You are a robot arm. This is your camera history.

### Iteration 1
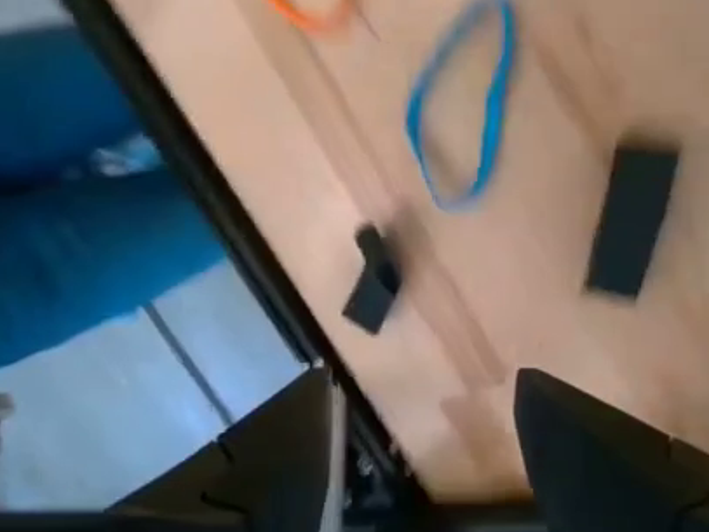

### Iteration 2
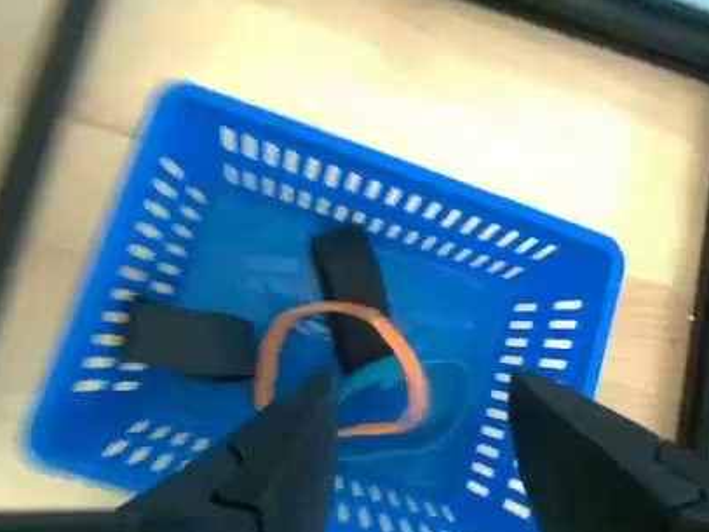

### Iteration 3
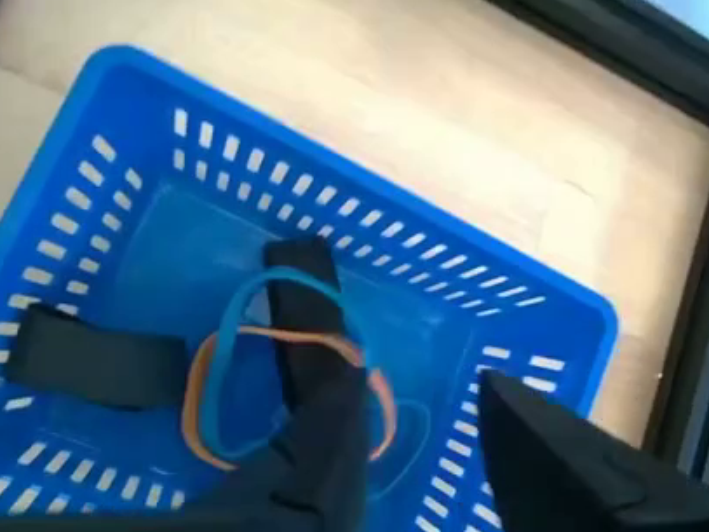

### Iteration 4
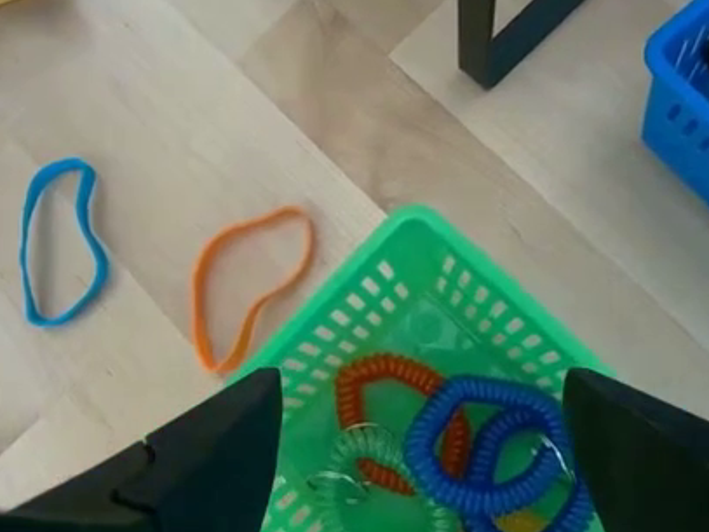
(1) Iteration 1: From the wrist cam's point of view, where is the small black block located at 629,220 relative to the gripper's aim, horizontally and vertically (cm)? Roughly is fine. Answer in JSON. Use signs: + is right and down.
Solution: {"right_cm": 8, "down_cm": -1}
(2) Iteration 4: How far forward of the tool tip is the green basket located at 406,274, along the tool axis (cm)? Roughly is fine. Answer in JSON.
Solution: {"estimate_cm": 9}
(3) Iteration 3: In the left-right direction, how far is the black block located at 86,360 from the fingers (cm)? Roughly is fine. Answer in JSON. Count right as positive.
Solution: {"right_cm": -8}
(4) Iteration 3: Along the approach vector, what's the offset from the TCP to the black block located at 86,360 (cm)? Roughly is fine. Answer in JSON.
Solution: {"estimate_cm": 3}
